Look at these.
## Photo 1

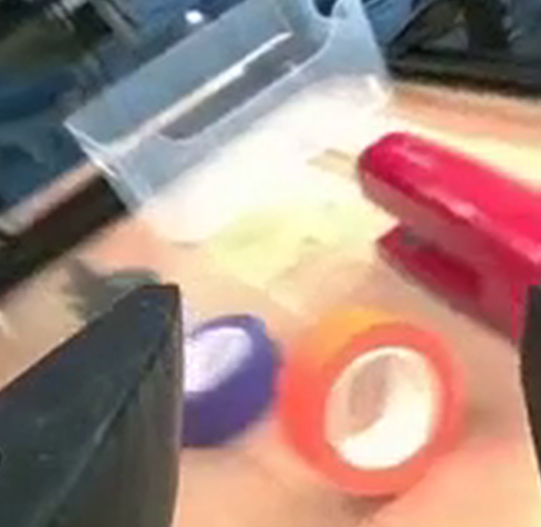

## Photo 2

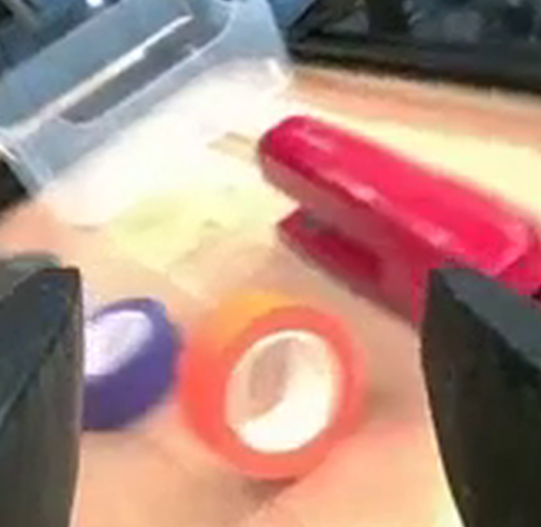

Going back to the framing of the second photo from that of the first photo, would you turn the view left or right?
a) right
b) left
a
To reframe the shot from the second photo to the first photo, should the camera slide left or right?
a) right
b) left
b
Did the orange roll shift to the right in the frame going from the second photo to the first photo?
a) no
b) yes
b
